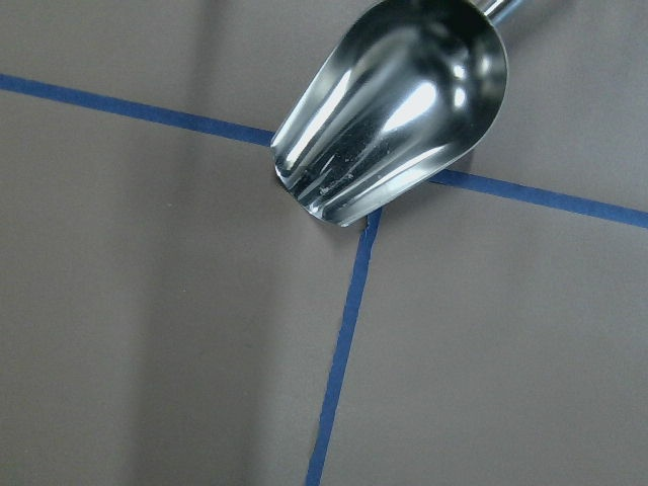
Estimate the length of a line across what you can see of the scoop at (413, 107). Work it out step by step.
True size ≈ 9.9 cm
Endpoints: (335, 48), (468, 150)
Size in pixels = √((468 − 335)² + (150 − 48)²) = 168 px
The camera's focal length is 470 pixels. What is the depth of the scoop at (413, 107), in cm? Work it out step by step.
Distance from the camera = focal length × true size ÷ size in pixels = 470 × 9.9 ÷ 168 = 27.7 cm
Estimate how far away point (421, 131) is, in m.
0.286
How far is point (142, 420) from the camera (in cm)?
32.8
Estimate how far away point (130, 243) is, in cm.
31.8
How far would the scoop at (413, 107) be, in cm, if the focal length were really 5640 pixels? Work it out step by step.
Distance from the camera = focal length × true size ÷ size in pixels = 5640 × 9.9 ÷ 168 = 332.4 cm
